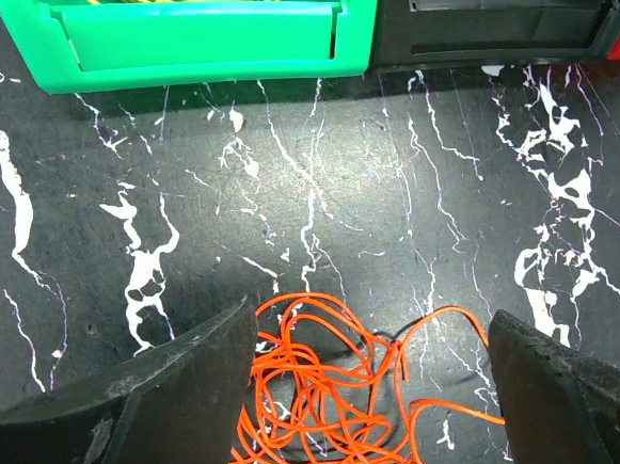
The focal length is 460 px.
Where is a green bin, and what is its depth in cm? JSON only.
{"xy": [106, 47], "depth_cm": 15.4}
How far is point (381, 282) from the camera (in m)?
0.225
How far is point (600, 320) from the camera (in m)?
0.260
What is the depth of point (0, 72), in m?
0.180
